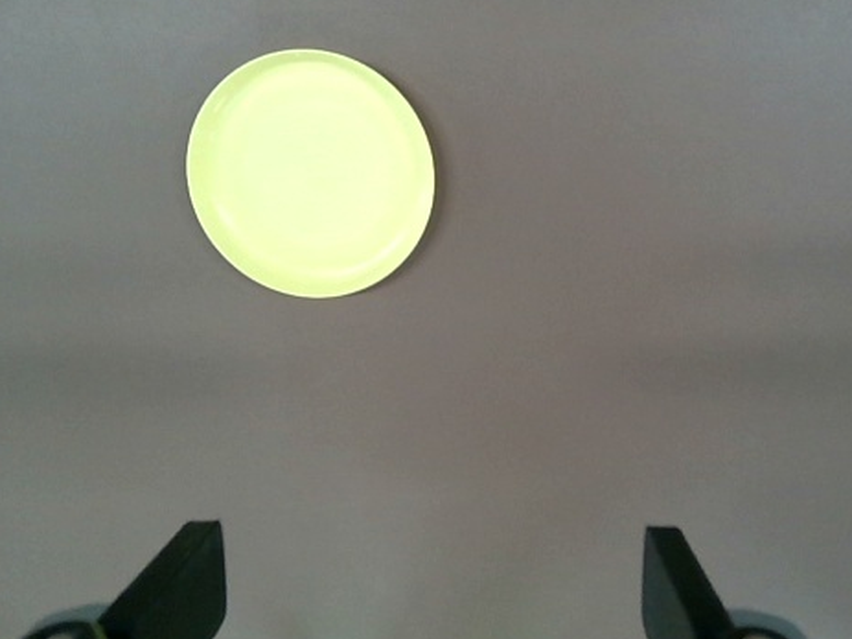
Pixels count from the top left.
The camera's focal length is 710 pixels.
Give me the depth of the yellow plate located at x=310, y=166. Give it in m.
0.545 metres

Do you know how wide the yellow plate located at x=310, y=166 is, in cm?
18.6 centimetres

